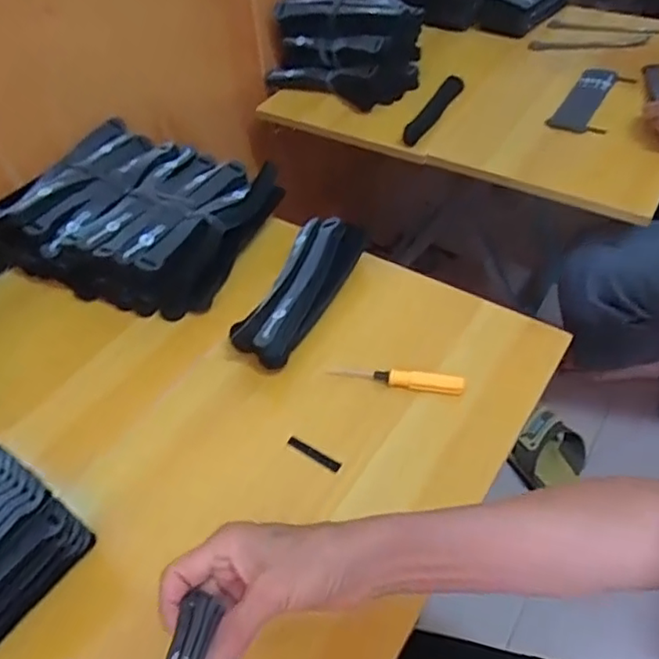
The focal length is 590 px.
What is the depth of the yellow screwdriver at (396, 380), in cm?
55.8
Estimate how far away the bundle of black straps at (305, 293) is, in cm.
63.1
